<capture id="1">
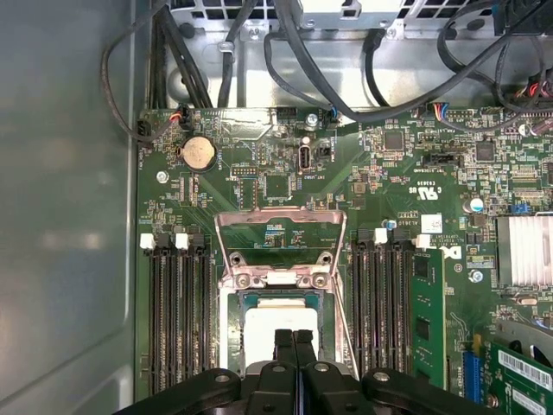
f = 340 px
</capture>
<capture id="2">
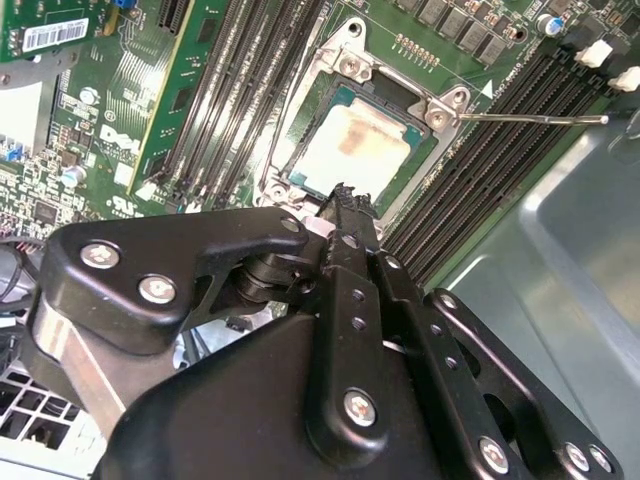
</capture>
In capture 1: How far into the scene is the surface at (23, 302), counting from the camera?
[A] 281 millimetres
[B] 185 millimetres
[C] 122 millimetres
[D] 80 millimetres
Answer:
[C]
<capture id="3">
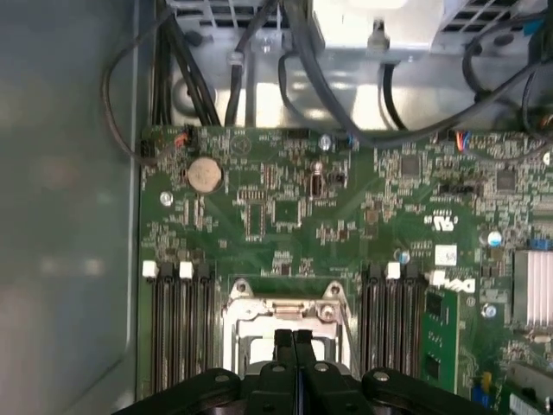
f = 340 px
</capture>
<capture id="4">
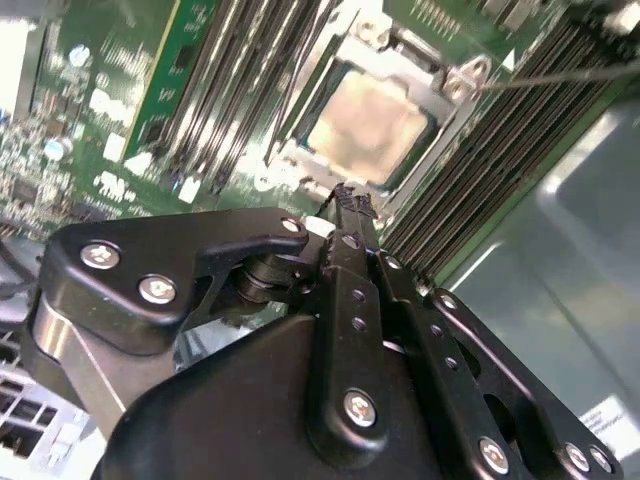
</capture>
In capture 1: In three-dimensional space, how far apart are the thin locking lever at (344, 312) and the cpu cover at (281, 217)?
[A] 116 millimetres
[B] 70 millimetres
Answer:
[B]
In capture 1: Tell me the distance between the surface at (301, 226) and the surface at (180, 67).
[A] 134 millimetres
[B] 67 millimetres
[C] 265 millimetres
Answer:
[A]
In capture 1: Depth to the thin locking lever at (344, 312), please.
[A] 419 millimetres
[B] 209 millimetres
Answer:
[B]
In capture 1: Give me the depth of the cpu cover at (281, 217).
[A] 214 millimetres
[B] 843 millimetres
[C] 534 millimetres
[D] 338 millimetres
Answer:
[A]
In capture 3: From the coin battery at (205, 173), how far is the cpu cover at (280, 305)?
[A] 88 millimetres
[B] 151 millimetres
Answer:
[A]
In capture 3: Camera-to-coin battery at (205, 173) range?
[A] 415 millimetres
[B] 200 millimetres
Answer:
[B]
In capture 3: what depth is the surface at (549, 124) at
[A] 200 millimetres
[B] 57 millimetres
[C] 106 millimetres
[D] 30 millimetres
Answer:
[A]
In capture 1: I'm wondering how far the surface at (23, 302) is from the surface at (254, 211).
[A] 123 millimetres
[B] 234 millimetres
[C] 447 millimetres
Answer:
[A]
